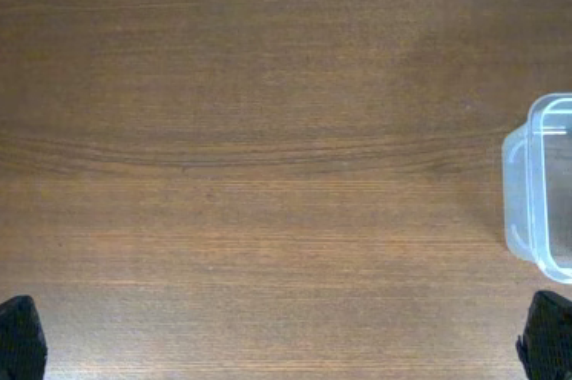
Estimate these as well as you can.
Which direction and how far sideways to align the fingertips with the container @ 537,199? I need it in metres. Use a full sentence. Lining my fingers up with the container @ 537,199 takes a sideways move of 0.174 metres right.
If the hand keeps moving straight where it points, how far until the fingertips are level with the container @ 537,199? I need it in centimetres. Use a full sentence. Along where the gripper points, the separation between its tips and the container @ 537,199 is 22.5 centimetres.
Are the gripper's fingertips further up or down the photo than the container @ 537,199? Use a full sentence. The gripper's fingertips are further down in the photo.
